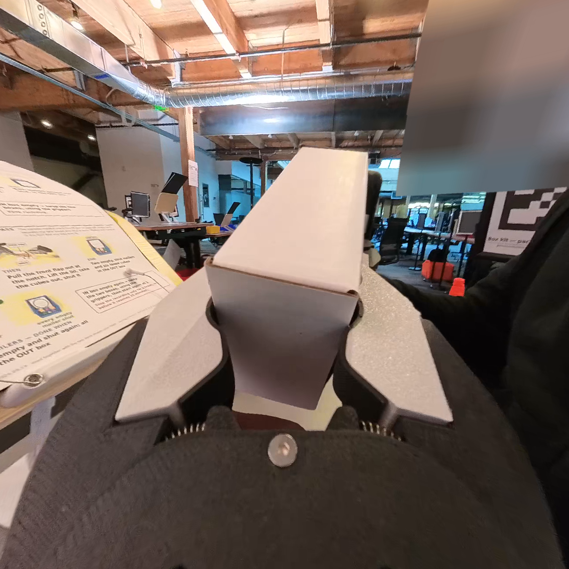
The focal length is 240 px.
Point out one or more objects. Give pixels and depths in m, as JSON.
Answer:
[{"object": "shut white mailer box", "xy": [295, 221], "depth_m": 0.101}]

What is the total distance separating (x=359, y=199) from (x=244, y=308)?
78 mm

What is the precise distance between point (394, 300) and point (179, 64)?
5.357 m

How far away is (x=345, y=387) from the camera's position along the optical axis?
0.234 ft

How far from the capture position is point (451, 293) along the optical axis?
4.472 feet

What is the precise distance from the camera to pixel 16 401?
7.78 inches

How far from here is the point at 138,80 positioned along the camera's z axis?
11.282 ft

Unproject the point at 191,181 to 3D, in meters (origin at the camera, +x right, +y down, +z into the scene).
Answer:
(-1.710, -1.901, 4.394)

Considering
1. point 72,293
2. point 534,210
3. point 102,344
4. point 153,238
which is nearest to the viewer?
point 102,344

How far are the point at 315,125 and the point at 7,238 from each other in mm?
4677

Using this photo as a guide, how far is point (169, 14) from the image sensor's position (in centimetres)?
305.4

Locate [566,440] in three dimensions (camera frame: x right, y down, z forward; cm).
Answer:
(23.9, 13.3, 20.3)

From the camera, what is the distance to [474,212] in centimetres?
304.6

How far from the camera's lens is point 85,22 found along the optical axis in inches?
122.06

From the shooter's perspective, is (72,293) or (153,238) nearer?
(72,293)

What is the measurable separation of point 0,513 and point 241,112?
5.166 metres

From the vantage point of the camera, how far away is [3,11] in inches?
81.26
